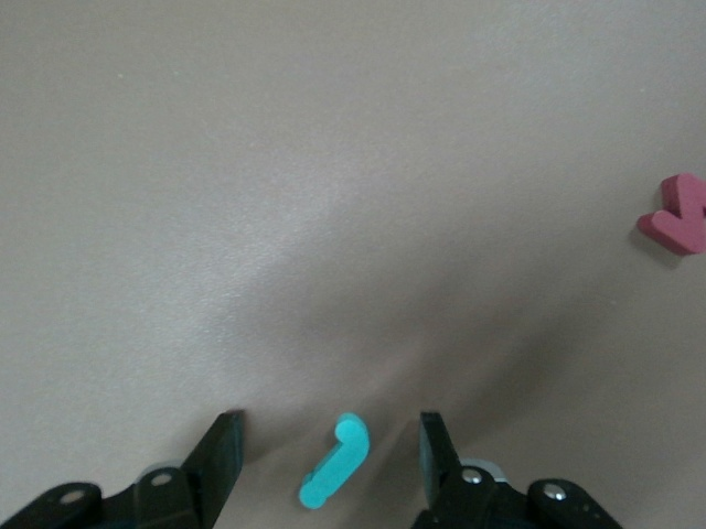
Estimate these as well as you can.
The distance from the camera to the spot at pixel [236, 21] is 6.2 inches.
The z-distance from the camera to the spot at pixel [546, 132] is 6.3 inches.
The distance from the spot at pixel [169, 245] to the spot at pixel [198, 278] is 0.6 inches.
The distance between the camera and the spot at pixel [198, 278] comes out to 6.0 inches.
